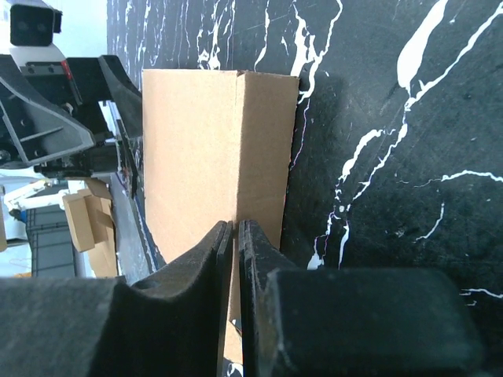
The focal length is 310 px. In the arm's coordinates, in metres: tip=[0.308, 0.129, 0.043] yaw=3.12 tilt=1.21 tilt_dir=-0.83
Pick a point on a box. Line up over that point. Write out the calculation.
Box: at (218, 127)
Going straight down, the gripper lands at: (237, 225)
Gap right in the picture ≈ -0.013 m
Gap up in the picture ≈ 0.048 m
Picture right, in the arm's axes = (cos(yaw), sin(yaw)) = (cos(3.12), sin(3.12)) = (-1.000, 0.022)
Picture up, in the arm's axes = (-sin(yaw), cos(yaw)) = (-0.022, -1.000)
Move = gap right × picture right + gap up × picture up = -0.013 × (-1.000, 0.022) + 0.048 × (-0.022, -1.000) = (0.012, -0.048) m
Target = tip + move = (0.308, 0.129) + (0.012, -0.048) = (0.320, 0.081) m
Distance to move = √(0.012² + (-0.048)²) = 0.049 m
Lined up already (within 0.02 m)? 0.049 ≥ 0.02, so no
